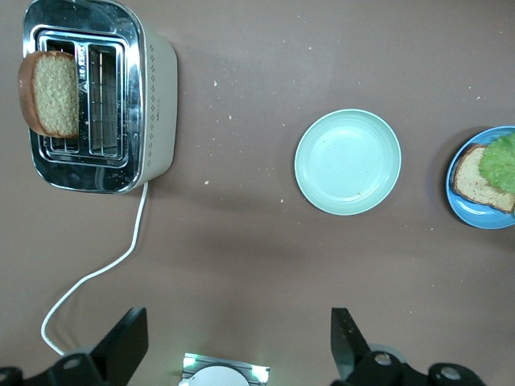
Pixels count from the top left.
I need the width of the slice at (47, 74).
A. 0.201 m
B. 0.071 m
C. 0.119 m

B. 0.071 m

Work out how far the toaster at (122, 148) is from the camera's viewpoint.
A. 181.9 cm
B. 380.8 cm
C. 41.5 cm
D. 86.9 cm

C. 41.5 cm

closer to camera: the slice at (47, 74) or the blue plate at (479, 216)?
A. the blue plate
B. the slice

B. the slice

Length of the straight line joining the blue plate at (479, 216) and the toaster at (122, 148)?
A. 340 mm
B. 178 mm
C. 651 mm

C. 651 mm

